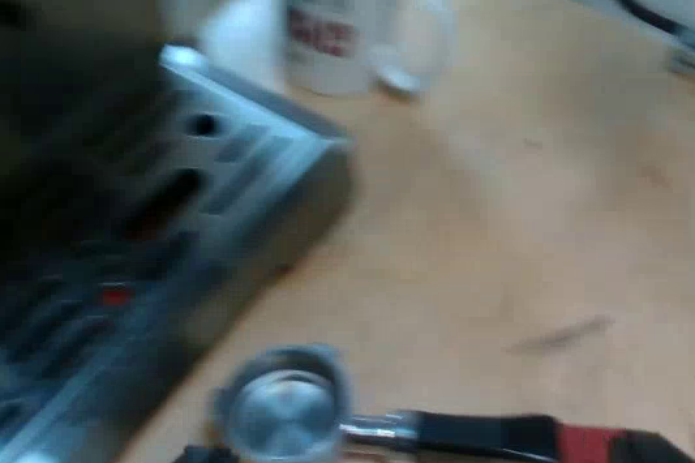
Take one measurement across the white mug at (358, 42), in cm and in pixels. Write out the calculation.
Physical span ≈ 11.7 cm
Endpoints: (284, 42), (453, 42)
Apparent span = 453 - 284 = 169 px
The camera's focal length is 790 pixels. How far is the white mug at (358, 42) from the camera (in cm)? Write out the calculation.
Distance = focal length * physical span / apparent span = 790 * 11.7 / 169 = 54.7 cm
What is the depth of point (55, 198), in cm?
38.0
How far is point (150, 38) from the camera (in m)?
0.443
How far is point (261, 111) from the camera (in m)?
0.433
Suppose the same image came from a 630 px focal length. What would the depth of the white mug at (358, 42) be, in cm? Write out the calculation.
Distance = focal length * physical span / apparent span = 630 * 11.7 / 169 = 43.6 cm
